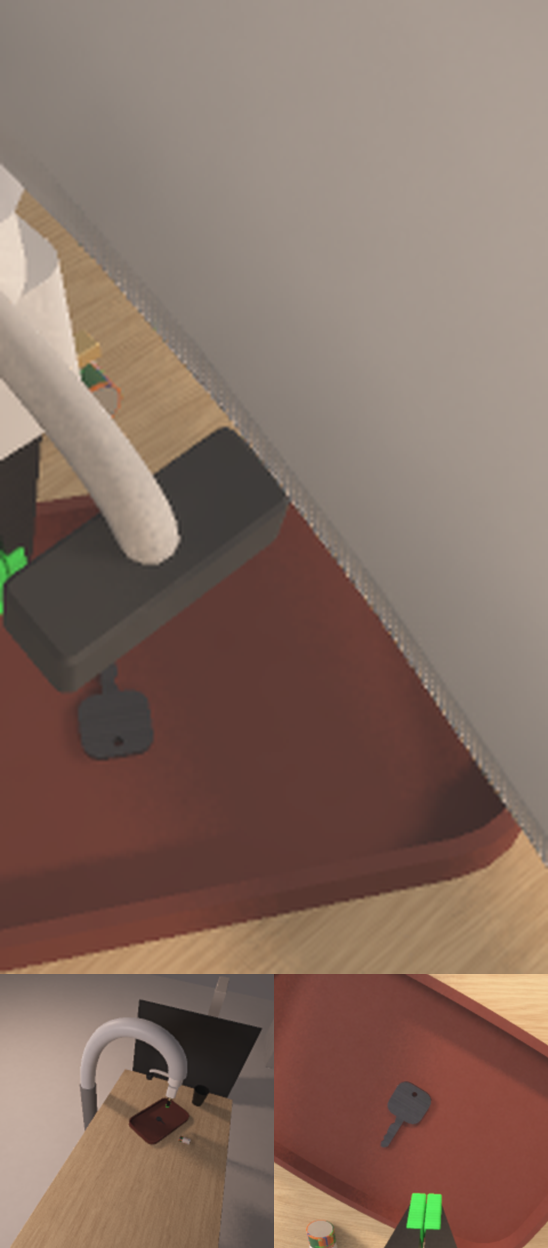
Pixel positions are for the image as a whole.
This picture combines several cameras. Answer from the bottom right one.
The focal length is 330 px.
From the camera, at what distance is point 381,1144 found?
24.8cm

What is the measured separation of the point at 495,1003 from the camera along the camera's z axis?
204mm

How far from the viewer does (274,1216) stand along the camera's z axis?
0.30 m

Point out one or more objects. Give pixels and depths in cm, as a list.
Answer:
- key (406, 1107): 23.4 cm
- battery (323, 1246): 27.5 cm
- tray (381, 1033): 22.0 cm

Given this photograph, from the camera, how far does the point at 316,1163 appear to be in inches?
10.53

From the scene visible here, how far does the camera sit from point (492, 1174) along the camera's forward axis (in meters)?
0.25

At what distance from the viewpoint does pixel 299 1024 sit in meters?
0.23

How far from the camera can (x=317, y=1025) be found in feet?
0.74

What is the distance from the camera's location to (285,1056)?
0.24 m
